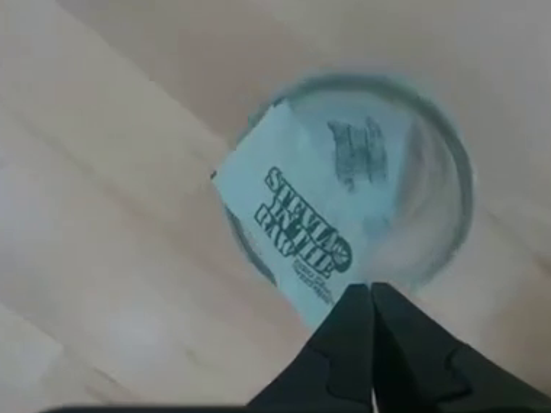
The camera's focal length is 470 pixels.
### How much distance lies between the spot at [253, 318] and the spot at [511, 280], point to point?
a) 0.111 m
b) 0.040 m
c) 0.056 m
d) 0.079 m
a

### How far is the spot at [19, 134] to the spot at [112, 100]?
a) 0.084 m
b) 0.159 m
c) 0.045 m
c

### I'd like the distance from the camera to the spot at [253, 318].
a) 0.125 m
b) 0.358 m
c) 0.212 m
c

